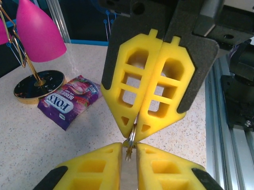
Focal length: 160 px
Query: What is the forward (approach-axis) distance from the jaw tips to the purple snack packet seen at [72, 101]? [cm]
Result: 27.5
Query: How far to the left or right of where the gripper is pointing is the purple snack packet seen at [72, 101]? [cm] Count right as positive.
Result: -14.8
